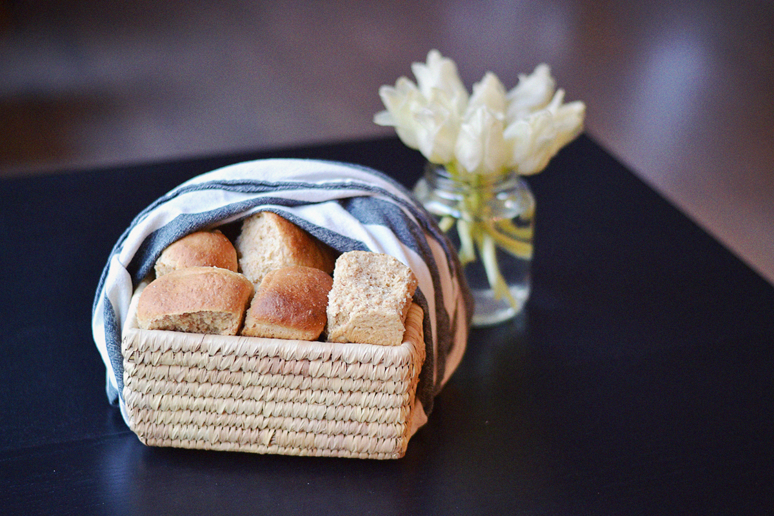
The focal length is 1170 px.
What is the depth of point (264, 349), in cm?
76.4
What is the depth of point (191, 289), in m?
0.771
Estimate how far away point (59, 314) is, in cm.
96.6
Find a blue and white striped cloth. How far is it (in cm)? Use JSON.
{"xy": [315, 211], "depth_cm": 85.5}
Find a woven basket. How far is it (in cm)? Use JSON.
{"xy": [270, 391], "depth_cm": 78.1}
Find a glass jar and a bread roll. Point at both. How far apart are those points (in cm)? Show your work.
Glass jar: pixel (485, 235), depth ~ 97.4 cm
Bread roll: pixel (196, 301), depth ~ 76.2 cm
Difference in the image plane ~ 21.1 cm
Depth difference = 97.4 - 76.2 = 21.2 cm
Straight-line distance = sqrt(difference in the image plane**2 + depth difference**2) = sqrt(21.1**2 + 21.2**2) = 29.9 cm
